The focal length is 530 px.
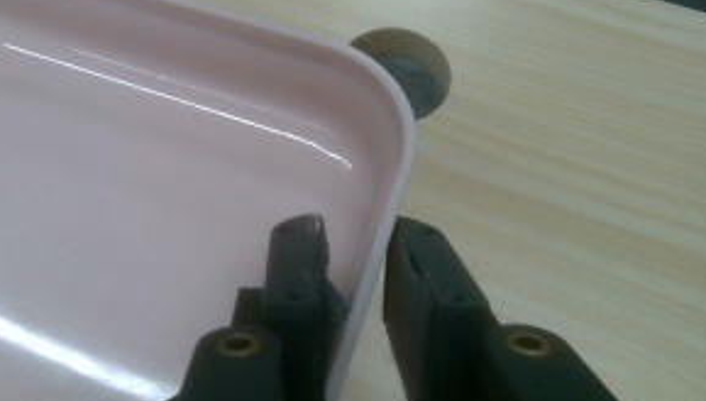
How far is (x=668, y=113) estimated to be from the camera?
0.243m

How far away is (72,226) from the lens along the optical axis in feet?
0.352

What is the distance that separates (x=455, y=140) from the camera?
0.231m

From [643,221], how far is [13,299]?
0.222 meters

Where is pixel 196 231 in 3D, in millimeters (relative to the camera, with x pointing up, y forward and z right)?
(-6, 108, -33)

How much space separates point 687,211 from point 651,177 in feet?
0.062

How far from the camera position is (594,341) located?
0.204 meters

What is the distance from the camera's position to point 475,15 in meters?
0.257

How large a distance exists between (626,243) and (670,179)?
0.036m

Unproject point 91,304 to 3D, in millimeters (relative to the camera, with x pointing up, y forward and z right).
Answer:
(-21, 100, -52)

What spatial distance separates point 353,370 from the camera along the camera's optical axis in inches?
7.58

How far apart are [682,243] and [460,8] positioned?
13.8cm

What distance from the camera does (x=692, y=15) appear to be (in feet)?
0.868

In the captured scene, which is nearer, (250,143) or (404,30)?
(250,143)

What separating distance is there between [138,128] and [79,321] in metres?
0.045

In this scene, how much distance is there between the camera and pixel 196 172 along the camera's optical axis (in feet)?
0.376

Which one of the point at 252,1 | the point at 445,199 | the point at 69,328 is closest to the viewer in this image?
the point at 69,328

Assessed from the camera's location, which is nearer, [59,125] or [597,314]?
[59,125]

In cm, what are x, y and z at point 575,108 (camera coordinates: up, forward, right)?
(3.9, 24.1, 9.5)

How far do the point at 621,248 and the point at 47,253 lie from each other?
0.668ft

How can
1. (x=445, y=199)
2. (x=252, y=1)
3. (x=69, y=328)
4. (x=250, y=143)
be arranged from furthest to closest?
(x=252, y=1) → (x=445, y=199) → (x=250, y=143) → (x=69, y=328)

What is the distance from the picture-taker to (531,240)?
21.7cm
